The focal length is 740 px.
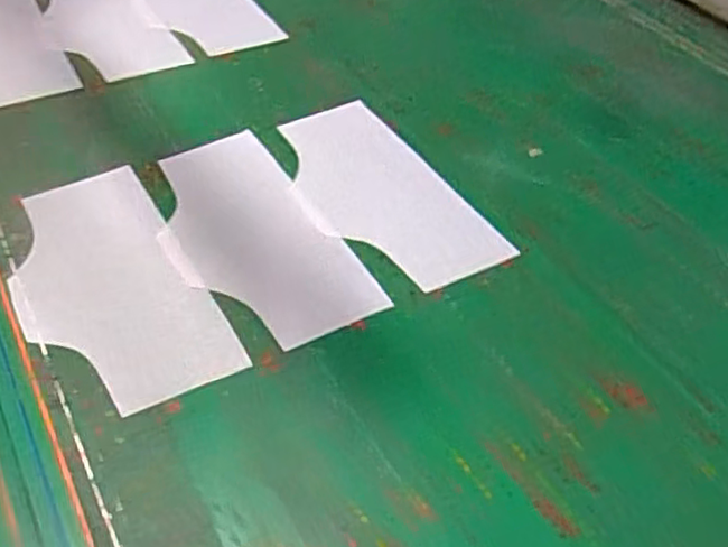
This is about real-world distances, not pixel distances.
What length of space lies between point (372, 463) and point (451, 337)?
155 mm

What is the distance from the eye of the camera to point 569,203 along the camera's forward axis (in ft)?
2.751

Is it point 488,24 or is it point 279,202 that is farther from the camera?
point 488,24

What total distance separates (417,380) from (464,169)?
31.9 cm

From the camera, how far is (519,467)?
611 millimetres

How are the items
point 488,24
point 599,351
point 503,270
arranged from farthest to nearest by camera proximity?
point 488,24, point 503,270, point 599,351

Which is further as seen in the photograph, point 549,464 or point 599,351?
point 599,351

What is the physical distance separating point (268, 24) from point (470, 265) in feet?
1.799

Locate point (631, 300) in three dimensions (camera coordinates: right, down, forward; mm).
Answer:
(265, 27, 731)

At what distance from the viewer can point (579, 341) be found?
695 millimetres

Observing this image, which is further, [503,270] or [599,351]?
[503,270]

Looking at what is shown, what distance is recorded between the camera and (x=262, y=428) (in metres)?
0.627

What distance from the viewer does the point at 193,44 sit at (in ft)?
3.447

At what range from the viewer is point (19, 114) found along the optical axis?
3.042 feet

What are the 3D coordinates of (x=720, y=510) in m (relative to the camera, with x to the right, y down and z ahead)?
(0.283, 0.188, 0.585)

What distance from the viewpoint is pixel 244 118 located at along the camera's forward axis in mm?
935

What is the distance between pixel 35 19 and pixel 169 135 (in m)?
0.354

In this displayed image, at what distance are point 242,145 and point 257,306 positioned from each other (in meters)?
0.258

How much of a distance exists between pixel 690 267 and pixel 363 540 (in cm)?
45.0

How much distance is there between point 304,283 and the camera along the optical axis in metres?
0.737

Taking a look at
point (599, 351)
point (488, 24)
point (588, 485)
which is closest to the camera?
point (588, 485)

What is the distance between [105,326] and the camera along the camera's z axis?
696 mm

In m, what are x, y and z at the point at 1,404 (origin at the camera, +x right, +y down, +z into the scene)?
(-0.314, 0.113, 0.638)
